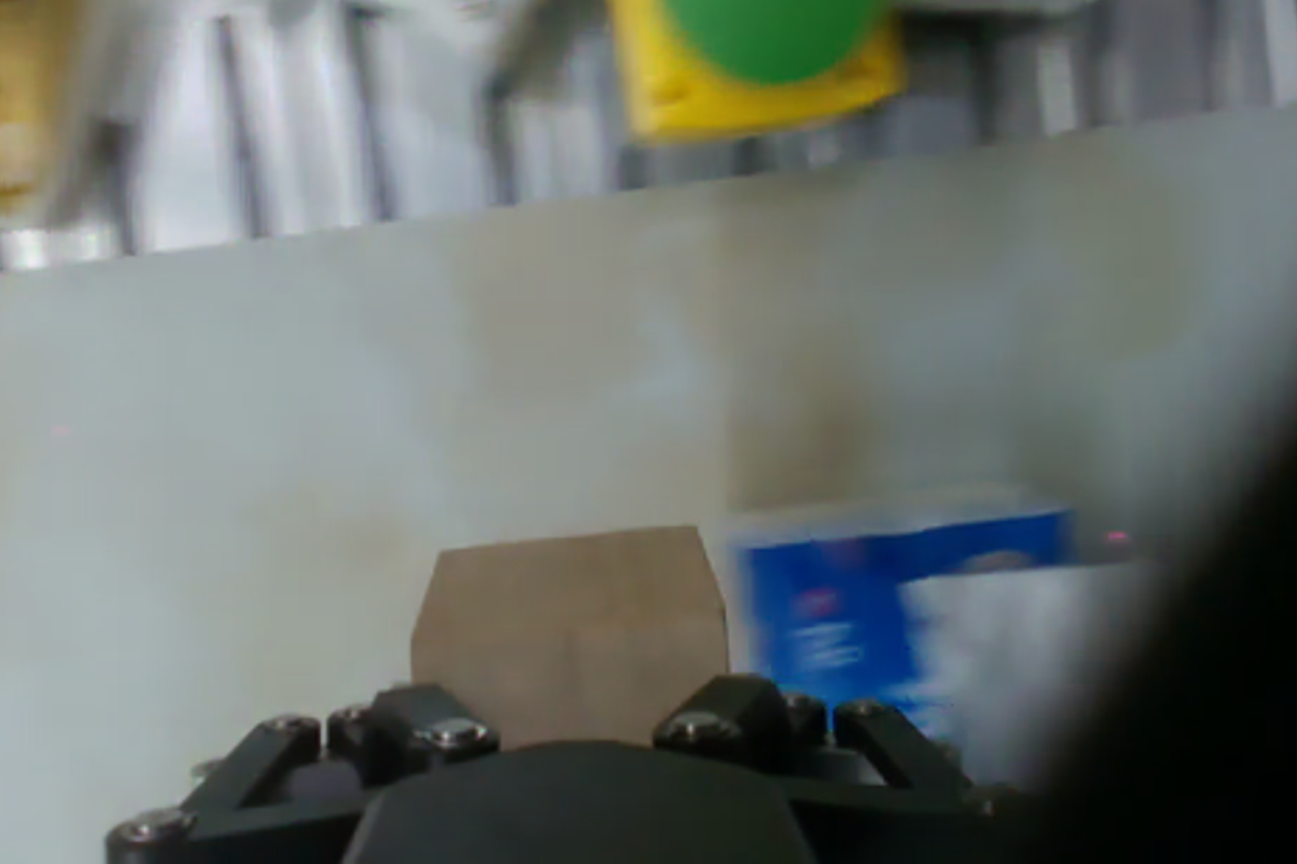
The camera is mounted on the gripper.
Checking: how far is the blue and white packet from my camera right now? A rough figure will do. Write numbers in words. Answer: thirty-nine centimetres
